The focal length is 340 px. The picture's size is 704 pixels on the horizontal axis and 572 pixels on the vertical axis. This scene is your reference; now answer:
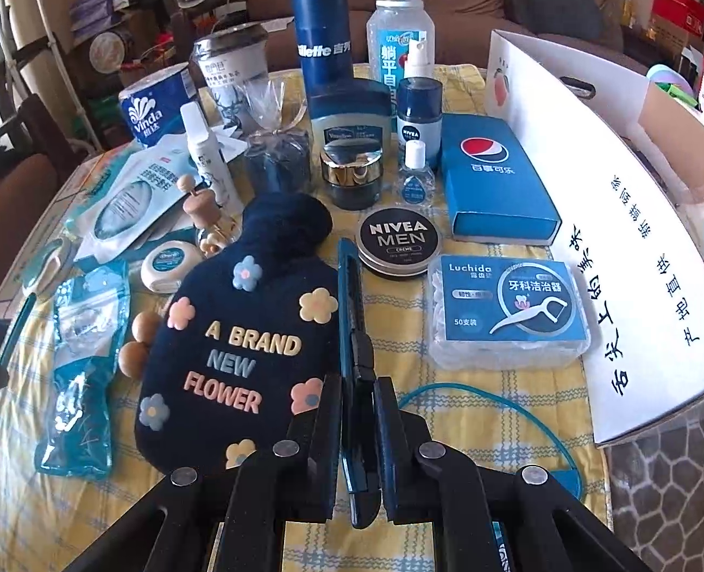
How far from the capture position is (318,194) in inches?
10.50

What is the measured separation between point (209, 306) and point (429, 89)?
0.21 metres

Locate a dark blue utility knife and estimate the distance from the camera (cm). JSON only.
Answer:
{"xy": [351, 289], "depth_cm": 15.2}

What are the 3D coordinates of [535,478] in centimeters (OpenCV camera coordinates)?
(4.2, 4.3, 5.8)

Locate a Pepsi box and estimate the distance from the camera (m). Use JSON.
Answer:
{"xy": [495, 181], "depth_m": 0.221}

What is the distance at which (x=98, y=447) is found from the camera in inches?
5.44

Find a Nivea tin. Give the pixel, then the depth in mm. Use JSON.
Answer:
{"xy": [397, 243], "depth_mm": 208}

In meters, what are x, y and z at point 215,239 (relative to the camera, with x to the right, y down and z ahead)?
(-0.093, -0.032, 0.214)

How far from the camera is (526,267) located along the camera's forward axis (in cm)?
16.8

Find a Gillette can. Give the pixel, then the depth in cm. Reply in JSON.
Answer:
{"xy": [321, 45], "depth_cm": 23.6}

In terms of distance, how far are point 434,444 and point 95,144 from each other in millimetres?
1431

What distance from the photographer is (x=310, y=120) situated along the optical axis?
0.851 feet

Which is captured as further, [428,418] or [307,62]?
[307,62]

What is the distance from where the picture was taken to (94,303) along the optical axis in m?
0.20

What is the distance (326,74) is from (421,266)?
0.658 ft

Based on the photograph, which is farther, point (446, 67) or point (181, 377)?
point (446, 67)

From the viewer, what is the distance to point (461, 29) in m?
0.77

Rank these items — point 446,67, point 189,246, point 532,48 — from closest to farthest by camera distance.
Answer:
point 189,246, point 532,48, point 446,67

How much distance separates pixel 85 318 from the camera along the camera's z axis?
0.20 metres

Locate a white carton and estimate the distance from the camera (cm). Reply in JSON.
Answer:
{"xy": [625, 240], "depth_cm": 12.4}

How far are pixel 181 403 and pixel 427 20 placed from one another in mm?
337

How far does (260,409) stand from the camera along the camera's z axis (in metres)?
0.15
